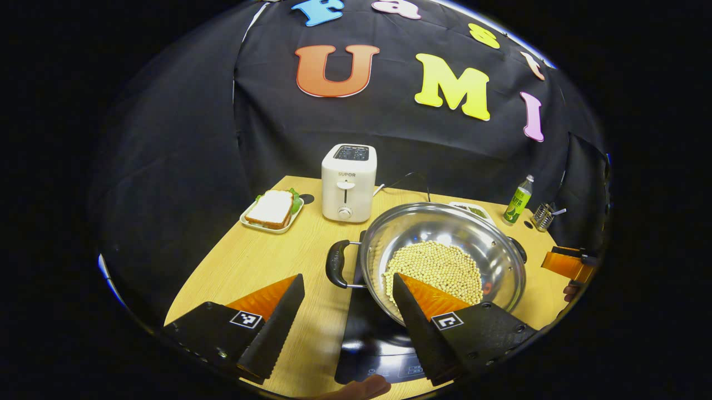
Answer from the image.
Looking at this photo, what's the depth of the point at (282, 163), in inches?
Roughly 26.9 inches.
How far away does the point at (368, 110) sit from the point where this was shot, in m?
Roughly 0.551 metres from the viewpoint.
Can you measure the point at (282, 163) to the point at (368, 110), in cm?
My estimate is 41.7 centimetres.
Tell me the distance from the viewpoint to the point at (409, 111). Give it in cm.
Somewhere near 54.5 centimetres.
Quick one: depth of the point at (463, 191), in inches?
Around 27.9 inches.
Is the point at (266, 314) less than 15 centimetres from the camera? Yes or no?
Yes.
